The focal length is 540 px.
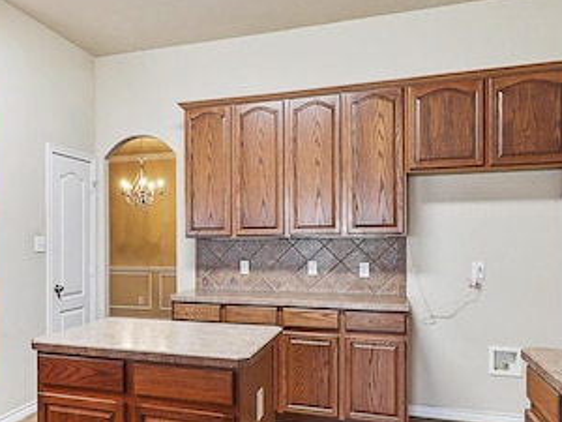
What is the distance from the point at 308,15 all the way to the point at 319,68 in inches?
16.3

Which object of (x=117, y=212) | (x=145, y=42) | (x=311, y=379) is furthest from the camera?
(x=117, y=212)

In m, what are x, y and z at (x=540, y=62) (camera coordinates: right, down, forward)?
(1.64, -0.96, 3.95)

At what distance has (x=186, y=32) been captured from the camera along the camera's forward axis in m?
4.44

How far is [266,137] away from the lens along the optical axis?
411 cm

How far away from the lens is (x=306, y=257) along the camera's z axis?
14.3ft

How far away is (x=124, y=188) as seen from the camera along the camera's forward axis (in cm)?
755

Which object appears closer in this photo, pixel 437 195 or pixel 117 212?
pixel 437 195

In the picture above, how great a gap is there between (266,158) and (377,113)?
0.82 metres

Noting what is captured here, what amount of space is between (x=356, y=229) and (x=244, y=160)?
0.97 m

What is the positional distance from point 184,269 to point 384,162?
187cm

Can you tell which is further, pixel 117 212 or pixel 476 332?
pixel 117 212

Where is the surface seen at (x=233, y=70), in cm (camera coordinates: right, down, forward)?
(-43, -118, 463)

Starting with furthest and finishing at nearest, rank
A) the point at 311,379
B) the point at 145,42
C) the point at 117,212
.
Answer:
the point at 117,212 → the point at 145,42 → the point at 311,379

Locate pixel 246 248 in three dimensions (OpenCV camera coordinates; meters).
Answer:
(-0.31, 0.31, 4.48)

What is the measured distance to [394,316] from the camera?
12.0ft

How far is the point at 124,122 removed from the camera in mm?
4799

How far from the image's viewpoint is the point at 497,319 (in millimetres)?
4149

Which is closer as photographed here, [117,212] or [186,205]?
[186,205]

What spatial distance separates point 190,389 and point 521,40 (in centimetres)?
345

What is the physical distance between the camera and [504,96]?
3.83m

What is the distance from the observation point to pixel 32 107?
391cm

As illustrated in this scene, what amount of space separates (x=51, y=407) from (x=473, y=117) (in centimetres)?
313
